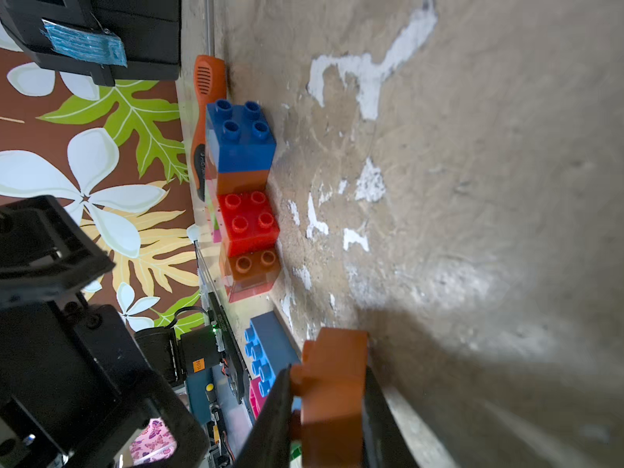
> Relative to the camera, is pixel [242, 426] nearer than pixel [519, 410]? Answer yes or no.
no
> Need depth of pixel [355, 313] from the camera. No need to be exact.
approx. 11 cm
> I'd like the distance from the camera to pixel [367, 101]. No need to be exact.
approx. 9 cm
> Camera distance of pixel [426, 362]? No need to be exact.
approx. 8 cm
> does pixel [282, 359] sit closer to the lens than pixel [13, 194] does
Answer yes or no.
yes
